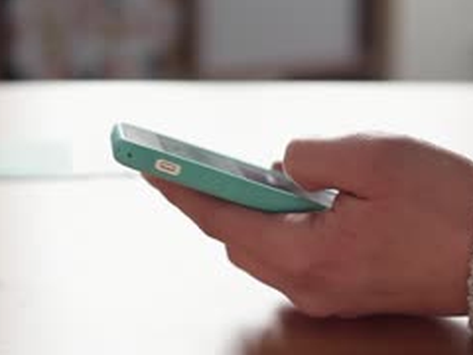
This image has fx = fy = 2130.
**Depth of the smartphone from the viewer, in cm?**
94.4 centimeters

